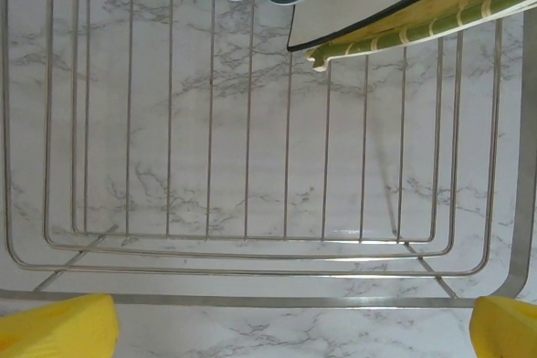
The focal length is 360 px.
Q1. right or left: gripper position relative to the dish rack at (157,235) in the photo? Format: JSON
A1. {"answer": "right"}

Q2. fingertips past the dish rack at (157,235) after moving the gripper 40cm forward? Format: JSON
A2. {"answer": true}

